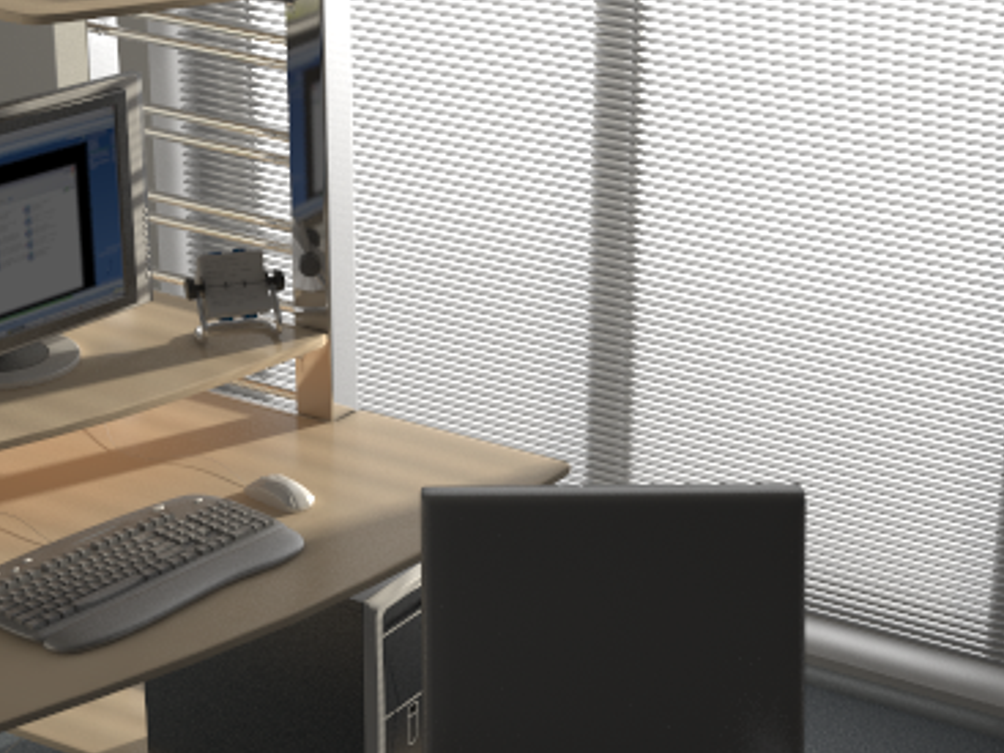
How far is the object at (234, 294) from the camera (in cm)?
387.8
